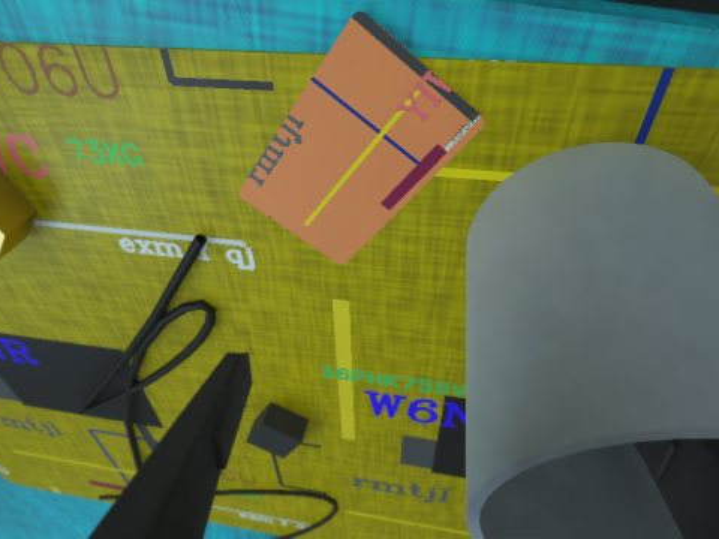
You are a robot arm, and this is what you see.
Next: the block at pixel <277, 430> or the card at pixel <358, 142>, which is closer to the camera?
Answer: card
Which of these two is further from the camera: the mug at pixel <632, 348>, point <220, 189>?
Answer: point <220, 189>
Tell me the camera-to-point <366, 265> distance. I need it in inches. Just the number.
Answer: 7.9
